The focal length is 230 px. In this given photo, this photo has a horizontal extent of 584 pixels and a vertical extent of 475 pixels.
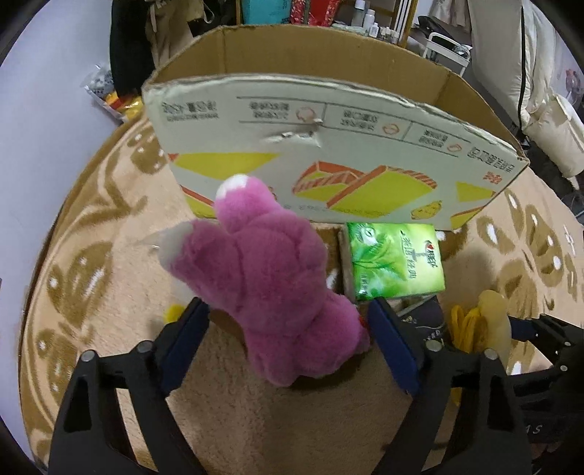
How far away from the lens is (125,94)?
1.882ft

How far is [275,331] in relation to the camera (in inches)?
3.62

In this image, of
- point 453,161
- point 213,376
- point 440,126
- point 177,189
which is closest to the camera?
point 440,126

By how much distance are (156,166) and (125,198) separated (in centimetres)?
4.8

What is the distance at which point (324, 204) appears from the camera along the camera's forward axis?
14.8 centimetres

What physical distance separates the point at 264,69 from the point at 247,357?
0.24 metres

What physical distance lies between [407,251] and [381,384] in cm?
9.7

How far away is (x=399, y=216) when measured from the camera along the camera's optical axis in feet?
0.52

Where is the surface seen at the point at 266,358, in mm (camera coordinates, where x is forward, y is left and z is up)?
(93, 10, -55)

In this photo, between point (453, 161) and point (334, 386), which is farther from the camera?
point (334, 386)

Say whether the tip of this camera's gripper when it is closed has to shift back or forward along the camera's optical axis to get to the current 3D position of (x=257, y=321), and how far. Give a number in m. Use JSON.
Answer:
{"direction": "back", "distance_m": 0.041}

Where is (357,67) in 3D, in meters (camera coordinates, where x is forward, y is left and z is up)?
(0.165, -0.067, 0.167)

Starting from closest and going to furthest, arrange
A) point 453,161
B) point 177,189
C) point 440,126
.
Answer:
point 440,126 < point 453,161 < point 177,189

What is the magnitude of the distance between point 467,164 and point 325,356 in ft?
0.44

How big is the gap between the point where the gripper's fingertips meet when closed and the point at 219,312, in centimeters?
5.0

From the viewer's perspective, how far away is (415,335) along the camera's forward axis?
0.07 m

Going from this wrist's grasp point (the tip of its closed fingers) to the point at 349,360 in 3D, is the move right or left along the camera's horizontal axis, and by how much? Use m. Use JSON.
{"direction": "right", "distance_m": 0.041}

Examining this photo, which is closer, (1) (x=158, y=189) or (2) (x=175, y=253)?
(2) (x=175, y=253)

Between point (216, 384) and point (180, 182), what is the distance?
0.13 metres

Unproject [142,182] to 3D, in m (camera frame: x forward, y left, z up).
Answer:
(0.196, 0.154, 0.060)

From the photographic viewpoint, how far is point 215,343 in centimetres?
13.2

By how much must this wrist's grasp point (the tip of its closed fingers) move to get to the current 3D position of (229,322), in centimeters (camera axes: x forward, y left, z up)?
(0.8, 3.9, -2.1)

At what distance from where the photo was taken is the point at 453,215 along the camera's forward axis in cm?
15.3

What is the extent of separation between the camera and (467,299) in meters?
0.15

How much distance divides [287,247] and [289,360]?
0.05m

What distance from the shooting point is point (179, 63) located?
8.8 cm

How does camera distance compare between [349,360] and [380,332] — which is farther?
[349,360]
